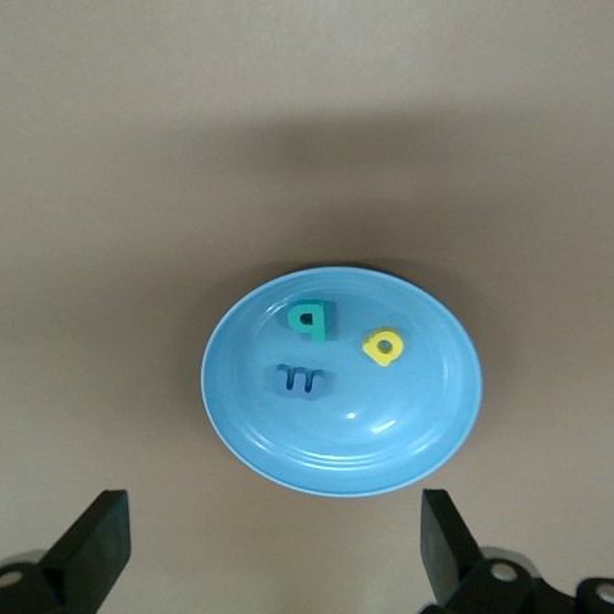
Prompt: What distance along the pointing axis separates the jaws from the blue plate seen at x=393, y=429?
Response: Approx. 0.217m

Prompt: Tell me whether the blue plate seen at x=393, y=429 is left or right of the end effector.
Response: Right

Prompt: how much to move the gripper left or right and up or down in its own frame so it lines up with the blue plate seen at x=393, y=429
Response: Right: 0.076m, then down: 0.048m

